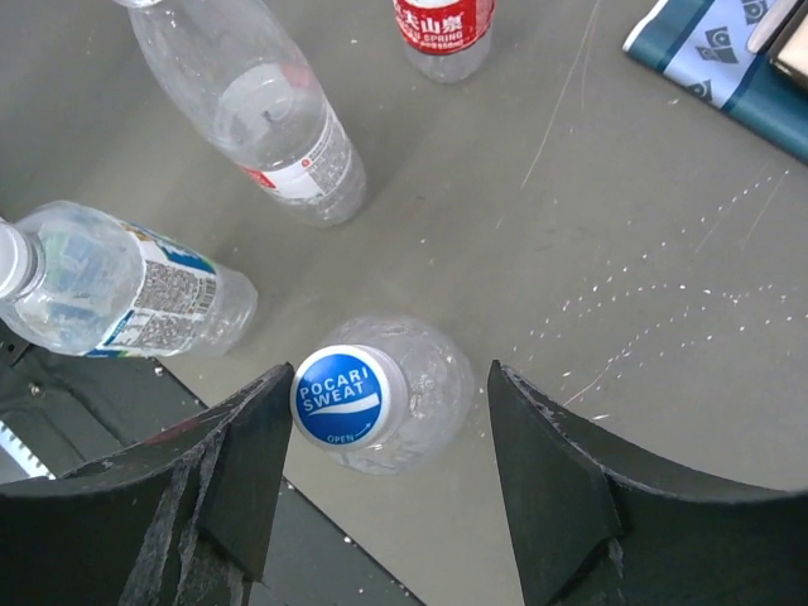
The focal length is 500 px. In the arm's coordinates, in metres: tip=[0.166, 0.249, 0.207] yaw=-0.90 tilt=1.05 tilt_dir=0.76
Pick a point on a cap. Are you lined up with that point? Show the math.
Cap: pixel (349, 398)
Spot straight below the gripper: (391, 374)
Gap right in the picture ~ -0.008 m
Gap up in the picture ~ -0.007 m
Picture right, in the arm's axes = (cos(yaw), sin(yaw)) = (cos(-0.90), sin(-0.90)) = (0.622, -0.783)
Picture up, in the arm's axes = (-sin(yaw), cos(yaw)) = (0.783, 0.622)
Move = gap right * picture right + gap up * picture up = -0.008 * (0.622, -0.783) + (-0.007) * (0.783, 0.622) = (-0.010, 0.002) m
New position = tip + move = (0.166, 0.249) + (-0.010, 0.002) = (0.156, 0.251) m
Length of the move = sqrt((-0.010)**2 + 0.002**2) = 0.010 m
Lined up (within 0.02 m)? 0.010 < 0.02, so yes
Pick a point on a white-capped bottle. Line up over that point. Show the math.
White-capped bottle: pixel (222, 57)
Spot straight below the gripper: (391, 374)
Gap right in the picture ~ -0.073 m
Gap up in the picture ~ 0.125 m
Picture right, in the arm's axes = (cos(yaw), sin(yaw)) = (cos(-0.90), sin(-0.90)) = (0.622, -0.783)
Picture up, in the arm's axes = (-sin(yaw), cos(yaw)) = (0.783, 0.622)
Move = gap right * picture right + gap up * picture up = -0.073 * (0.622, -0.783) + 0.125 * (0.783, 0.622) = (0.052, 0.135) m
New position = tip + move = (0.166, 0.249) + (0.052, 0.135) = (0.218, 0.384) m
Length of the move = sqrt(0.052**2 + 0.135**2) = 0.145 m
Lined up to begin with (within 0.02 m)? 0.145 >= 0.02, so no
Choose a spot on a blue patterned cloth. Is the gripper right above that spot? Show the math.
Blue patterned cloth: pixel (691, 41)
Spot straight below the gripper: (391, 374)
Gap right in the picture ~ 0.176 m
Gap up in the picture ~ 0.233 m
Picture right, in the arm's axes = (cos(yaw), sin(yaw)) = (cos(-0.90), sin(-0.90)) = (0.622, -0.783)
Picture up, in the arm's axes = (-sin(yaw), cos(yaw)) = (0.783, 0.622)
Move = gap right * picture right + gap up * picture up = 0.176 * (0.622, -0.783) + 0.233 * (0.783, 0.622) = (0.292, 0.007) m
New position = tip + move = (0.166, 0.249) + (0.292, 0.007) = (0.458, 0.256) m
Length of the move = sqrt(0.292**2 + 0.007**2) = 0.292 m
Lined up (within 0.02 m)? 0.292 >= 0.02, so no
